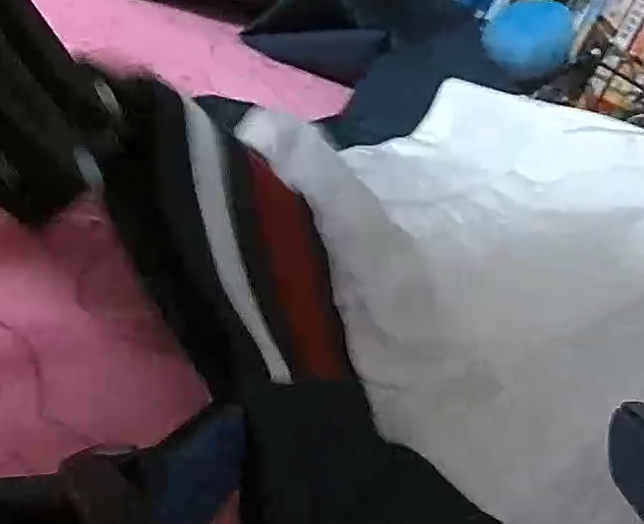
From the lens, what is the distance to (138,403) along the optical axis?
0.189 m

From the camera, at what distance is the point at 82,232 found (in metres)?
0.230

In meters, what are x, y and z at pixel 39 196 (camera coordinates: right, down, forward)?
(-0.055, -0.012, 0.137)

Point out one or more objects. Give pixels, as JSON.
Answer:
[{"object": "jacket", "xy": [565, 253]}, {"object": "striped hem", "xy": [263, 232]}]

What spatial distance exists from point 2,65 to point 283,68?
33.6 centimetres

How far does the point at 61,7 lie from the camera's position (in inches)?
15.67

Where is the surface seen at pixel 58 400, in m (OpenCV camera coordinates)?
(-0.068, 0.035, 0.179)

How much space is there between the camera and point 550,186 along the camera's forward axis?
320 millimetres

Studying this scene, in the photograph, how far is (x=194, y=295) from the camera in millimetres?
172

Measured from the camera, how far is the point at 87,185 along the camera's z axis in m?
0.139

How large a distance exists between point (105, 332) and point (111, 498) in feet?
0.412

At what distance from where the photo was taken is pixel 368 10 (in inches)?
17.84

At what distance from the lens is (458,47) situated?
42.9 centimetres

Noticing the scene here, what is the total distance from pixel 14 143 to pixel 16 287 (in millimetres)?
85
